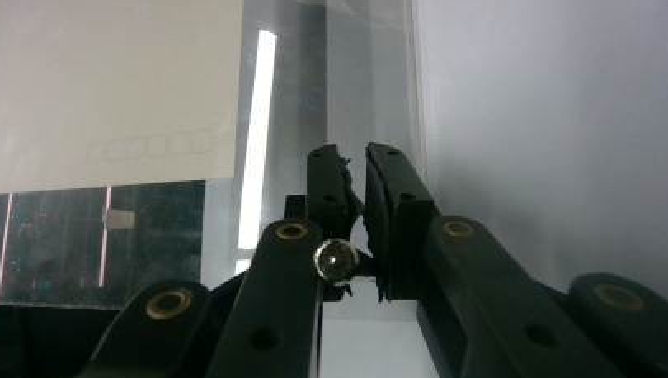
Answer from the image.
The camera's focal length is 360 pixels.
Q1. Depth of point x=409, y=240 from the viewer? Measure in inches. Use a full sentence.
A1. Point x=409, y=240 has a depth from the camera of 3.2 inches.

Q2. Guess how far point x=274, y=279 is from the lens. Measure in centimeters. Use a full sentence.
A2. Along the camera's viewing axis, point x=274, y=279 is 6.1 centimeters out.

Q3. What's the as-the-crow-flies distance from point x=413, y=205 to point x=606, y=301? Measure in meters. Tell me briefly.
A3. Straight-line distance, point x=413, y=205 to point x=606, y=301: 0.038 meters.

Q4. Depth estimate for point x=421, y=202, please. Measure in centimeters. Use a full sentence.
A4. Relative to the camera, point x=421, y=202 sits at a depth of 8.1 centimeters.

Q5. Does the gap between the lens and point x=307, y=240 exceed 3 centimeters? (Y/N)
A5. Y

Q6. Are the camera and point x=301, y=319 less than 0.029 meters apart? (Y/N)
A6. N

